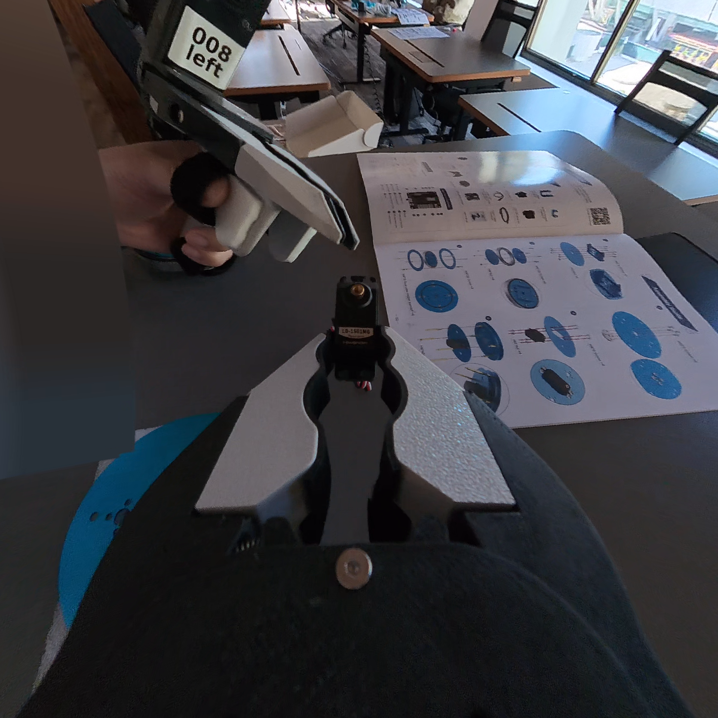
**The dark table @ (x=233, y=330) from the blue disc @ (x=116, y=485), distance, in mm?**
About 130 mm

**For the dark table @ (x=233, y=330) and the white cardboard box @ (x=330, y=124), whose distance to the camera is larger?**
The white cardboard box

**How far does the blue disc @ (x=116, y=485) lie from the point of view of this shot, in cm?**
About 17.1 cm

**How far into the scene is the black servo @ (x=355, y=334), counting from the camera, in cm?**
About 13.4 cm

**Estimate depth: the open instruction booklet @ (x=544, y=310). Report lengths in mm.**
About 274 mm

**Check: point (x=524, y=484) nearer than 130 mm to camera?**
Yes

